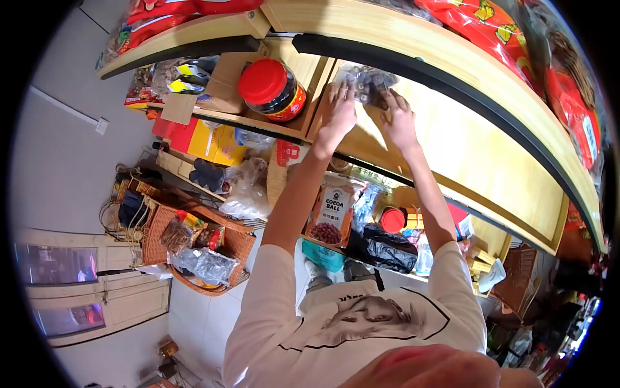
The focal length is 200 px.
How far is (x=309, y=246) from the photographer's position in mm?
1436

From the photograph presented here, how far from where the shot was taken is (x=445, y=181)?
49.0 cm

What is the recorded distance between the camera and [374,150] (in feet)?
1.71

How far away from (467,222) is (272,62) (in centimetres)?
107.7

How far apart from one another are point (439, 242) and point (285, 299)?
0.35 metres

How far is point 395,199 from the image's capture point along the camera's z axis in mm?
872

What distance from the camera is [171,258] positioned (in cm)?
89.4

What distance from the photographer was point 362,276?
779 millimetres

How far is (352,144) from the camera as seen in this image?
0.54 m

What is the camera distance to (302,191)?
14.22 inches

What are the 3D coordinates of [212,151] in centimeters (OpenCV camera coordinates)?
(-42.6, -17.8, 73.0)

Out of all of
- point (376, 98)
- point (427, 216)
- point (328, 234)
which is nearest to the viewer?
point (427, 216)

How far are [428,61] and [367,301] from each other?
18.87 inches

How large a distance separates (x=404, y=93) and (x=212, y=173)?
0.87 m

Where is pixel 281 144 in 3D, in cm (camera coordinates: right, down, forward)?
(-14.4, -21.6, 83.4)

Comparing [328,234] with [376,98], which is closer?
[376,98]

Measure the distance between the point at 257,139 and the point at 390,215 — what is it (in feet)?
2.13

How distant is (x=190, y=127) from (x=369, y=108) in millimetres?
792

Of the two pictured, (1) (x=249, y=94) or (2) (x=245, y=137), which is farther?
(2) (x=245, y=137)

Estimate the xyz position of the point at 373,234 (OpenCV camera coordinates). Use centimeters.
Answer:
(26.9, 18.0, 86.7)

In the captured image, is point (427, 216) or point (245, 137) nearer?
point (427, 216)

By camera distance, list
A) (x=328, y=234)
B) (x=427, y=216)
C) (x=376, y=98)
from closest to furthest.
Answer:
(x=427, y=216), (x=376, y=98), (x=328, y=234)

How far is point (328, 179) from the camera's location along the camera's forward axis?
853 millimetres
